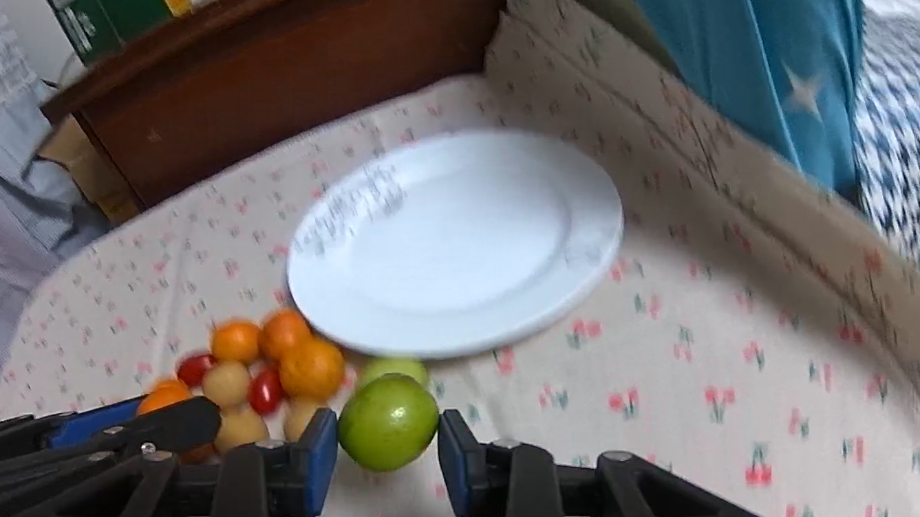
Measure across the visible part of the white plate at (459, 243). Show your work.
Physical size ≈ 20.0 cm
Edges: (290, 287), (620, 203)
Size in the image = √((620 − 290)² + (287 − 203)²) = 341 px
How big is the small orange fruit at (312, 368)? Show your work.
Physical size ≈ 3.3 cm
Edges: (280, 364), (343, 372)
Size in the image = √((343 − 280)² + (372 − 364)²) = 64 px
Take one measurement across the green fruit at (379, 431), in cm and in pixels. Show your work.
Physical size ≈ 2.9 cm
Edges: (354, 460), (421, 385)
Size in the image = √((421 − 354)² + (460 − 385)²) = 101 px
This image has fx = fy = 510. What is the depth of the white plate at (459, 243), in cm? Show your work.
Depth = focal length × physical size ÷ size in the image = 510 × 20.0 ÷ 341 = 29.9 cm
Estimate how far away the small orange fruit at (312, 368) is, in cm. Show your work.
Depth = focal length × physical size ÷ size in the image = 510 × 3.3 ÷ 64 = 26.3 cm
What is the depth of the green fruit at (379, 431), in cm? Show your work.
Depth = focal length × physical size ÷ size in the image = 510 × 2.9 ÷ 101 = 14.6 cm
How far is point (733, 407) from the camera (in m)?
0.18
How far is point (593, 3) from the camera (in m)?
0.28
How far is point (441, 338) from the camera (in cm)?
24.9
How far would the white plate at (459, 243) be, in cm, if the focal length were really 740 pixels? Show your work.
Depth = focal length × physical size ÷ size in the image = 740 × 20.0 ÷ 341 = 43.4 cm
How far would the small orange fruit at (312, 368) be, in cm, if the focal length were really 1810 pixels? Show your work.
Depth = focal length × physical size ÷ size in the image = 1810 × 3.3 ÷ 64 = 93.3 cm
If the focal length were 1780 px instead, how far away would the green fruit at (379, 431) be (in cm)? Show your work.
Depth = focal length × physical size ÷ size in the image = 1780 × 2.9 ÷ 101 = 51.1 cm
